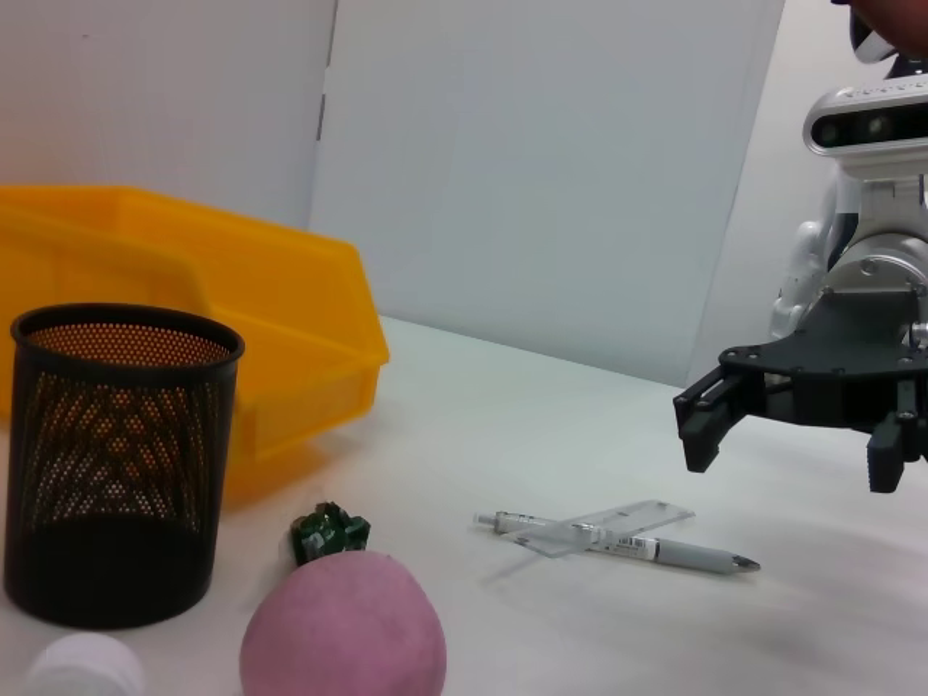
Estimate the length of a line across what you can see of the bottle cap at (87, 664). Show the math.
Physical span ~ 2.9 cm
Edge pixels: (34, 664), (139, 664)
Span in pixels = 139 - 34 = 105 px
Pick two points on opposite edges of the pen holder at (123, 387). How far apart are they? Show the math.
Physical span ~ 12.9 cm
Edge pixels: (118, 626), (128, 306)
Span in pixels = sqrt((128 - 118)**2 + (626 - 306)**2) = 320 px
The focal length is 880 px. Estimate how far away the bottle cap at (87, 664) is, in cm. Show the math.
Distance from the camera = focal length * physical span / span in pixels = 880 * 2.9 / 105 = 24.3 cm
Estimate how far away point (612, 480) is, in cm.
56.7
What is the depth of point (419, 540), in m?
0.442
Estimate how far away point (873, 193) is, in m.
0.441
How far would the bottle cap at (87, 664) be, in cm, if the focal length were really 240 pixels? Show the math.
Distance from the camera = focal length * physical span / span in pixels = 240 * 2.9 / 105 = 6.6 cm
